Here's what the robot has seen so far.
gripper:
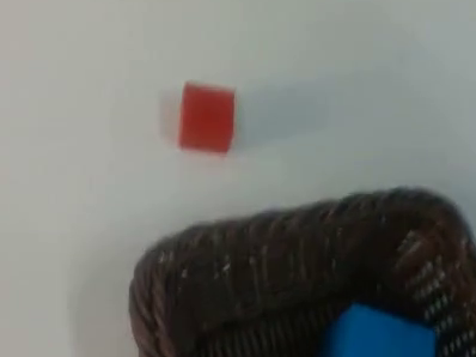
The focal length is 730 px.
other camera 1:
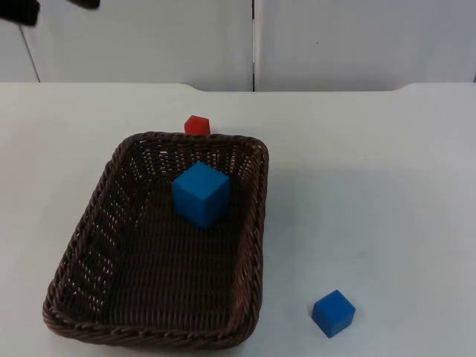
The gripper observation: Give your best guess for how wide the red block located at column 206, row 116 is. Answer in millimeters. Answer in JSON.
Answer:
{"estimate_mm": 31}
